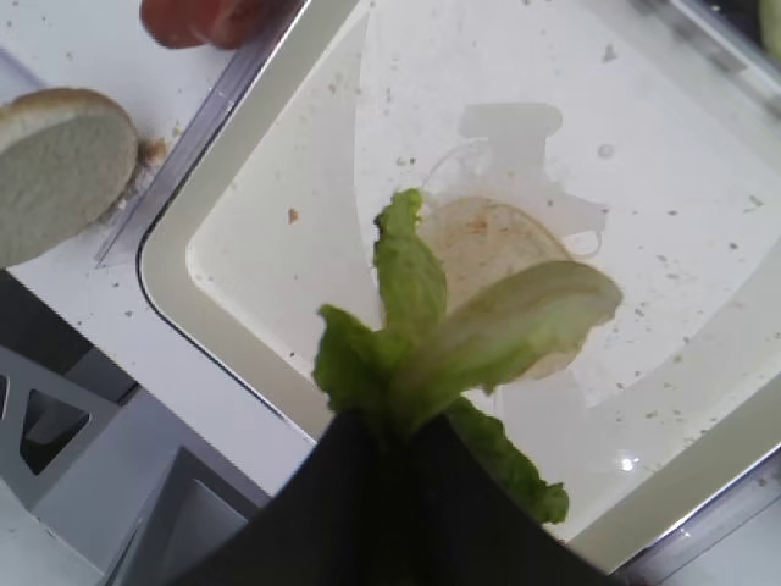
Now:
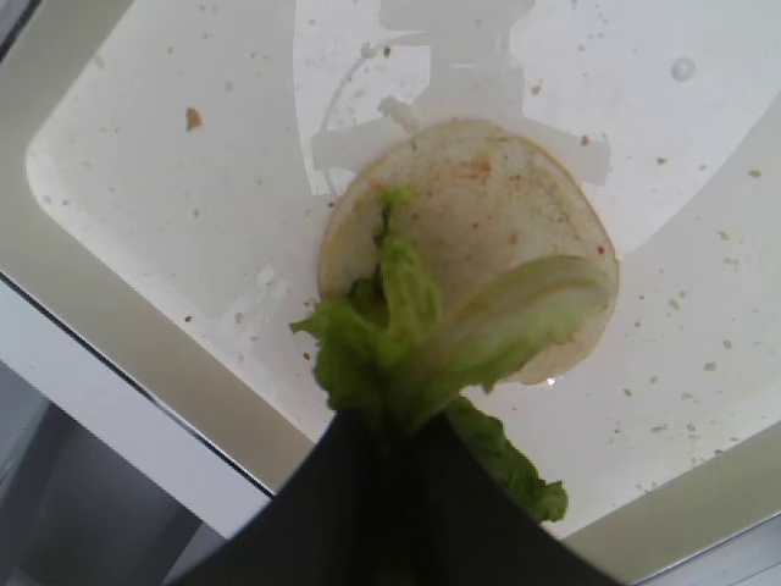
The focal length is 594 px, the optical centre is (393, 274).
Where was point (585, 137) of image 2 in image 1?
[550, 200]
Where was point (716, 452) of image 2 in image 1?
[702, 432]
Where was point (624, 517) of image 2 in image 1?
[637, 496]
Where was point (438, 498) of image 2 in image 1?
on the gripper
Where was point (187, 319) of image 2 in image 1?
[291, 354]
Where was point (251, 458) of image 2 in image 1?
hidden
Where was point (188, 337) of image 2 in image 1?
[293, 369]
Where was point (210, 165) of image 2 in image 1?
[304, 244]
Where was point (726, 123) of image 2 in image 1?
[645, 181]
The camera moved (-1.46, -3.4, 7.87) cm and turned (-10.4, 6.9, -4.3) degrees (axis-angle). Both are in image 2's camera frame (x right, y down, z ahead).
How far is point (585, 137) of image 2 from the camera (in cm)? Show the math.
Match in image 1: (550, 200)
Lens distortion: small
Without the rotation = (550, 200) rotated by (10.4, -6.9, 4.3) degrees = (489, 100)
Parallax in x = 489 - 585 = -96 px
Pixels from centre = 489 - 393 = 96 px
Depth = (focal length × move right - pixels from centre × move ahead) / parallax = (594 × (-1.46) - 96 × 7.87) / (-96) = (-867.24 - 755.52) / (-96) = -1622.76 / (-96) = 16.9 cm
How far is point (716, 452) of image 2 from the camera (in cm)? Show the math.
Match in image 1: (702, 432)
Lens distortion: small
Without the rotation = (702, 432) rotated by (10.4, -6.9, 4.3) degrees = (600, 334)
Parallax in y = 334 - 452 = -118 px
Pixels from centre = 334 - 274 = 60 px
Depth = (focal length × move down - pixels from centre × move ahead) / parallax = (594 × (-3.4) - 60 × 7.87) / (-118) = (-2019.6 - 472.2) / (-118) = -2491.8 / (-118) = 21.1 cm
